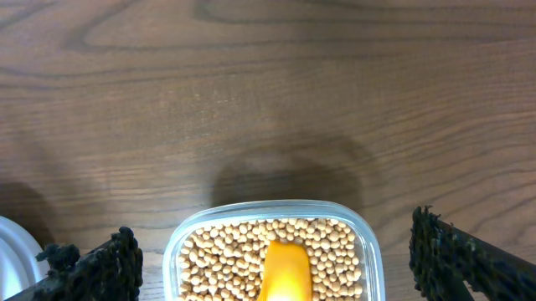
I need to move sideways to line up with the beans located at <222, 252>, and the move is 3.5 cm to the left.
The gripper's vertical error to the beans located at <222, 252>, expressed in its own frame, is 9.2 cm down.
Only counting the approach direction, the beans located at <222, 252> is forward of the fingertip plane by 8.9 cm.
